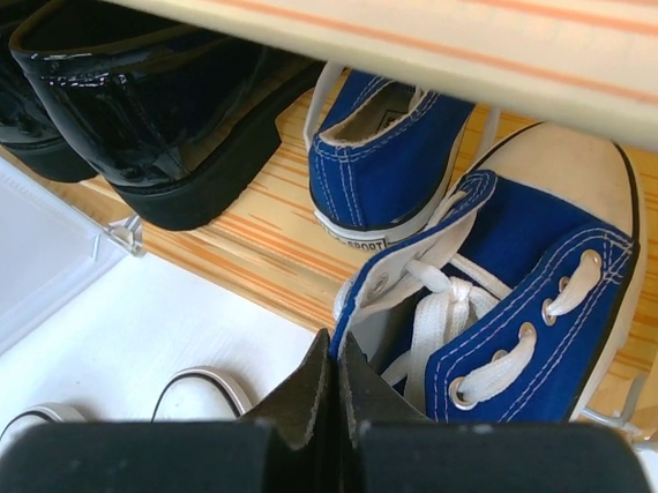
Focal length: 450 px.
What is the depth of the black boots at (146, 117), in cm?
21.3
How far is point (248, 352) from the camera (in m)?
0.385
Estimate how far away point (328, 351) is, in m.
0.124
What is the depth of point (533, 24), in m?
0.055
